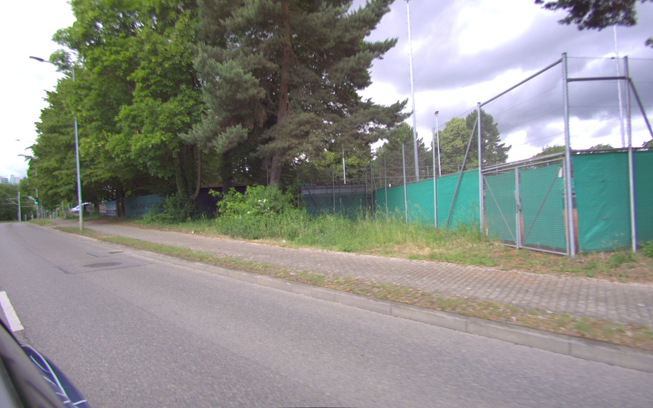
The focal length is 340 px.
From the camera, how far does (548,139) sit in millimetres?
7467

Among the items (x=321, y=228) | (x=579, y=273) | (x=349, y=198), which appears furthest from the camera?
(x=349, y=198)

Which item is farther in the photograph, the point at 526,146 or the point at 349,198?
the point at 349,198

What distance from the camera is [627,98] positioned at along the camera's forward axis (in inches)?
278

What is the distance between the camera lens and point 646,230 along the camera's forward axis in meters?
7.01

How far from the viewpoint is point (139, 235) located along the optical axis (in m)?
16.6

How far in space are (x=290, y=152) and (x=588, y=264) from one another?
1073 cm

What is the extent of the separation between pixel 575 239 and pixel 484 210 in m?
3.13

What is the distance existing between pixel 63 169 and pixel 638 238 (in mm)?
32847

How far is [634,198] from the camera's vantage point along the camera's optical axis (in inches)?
273

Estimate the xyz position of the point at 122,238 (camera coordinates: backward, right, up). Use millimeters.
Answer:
(-14911, -8729, -1505)

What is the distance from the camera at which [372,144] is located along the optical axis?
15.7 metres

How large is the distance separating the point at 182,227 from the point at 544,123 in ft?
56.4

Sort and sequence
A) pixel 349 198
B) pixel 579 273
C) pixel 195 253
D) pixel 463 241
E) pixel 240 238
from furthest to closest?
1. pixel 349 198
2. pixel 240 238
3. pixel 463 241
4. pixel 195 253
5. pixel 579 273

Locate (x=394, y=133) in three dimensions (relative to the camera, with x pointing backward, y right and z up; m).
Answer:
(-14.86, 3.18, 2.94)

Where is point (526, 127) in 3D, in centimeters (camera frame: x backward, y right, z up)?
(-795, 480, 172)

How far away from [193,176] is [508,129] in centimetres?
1876

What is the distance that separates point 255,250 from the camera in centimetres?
987

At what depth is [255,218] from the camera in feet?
44.4

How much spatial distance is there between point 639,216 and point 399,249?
4.93m

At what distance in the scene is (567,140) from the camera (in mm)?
6880

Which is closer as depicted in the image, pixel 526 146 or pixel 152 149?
pixel 526 146

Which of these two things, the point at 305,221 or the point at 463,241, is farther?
the point at 305,221
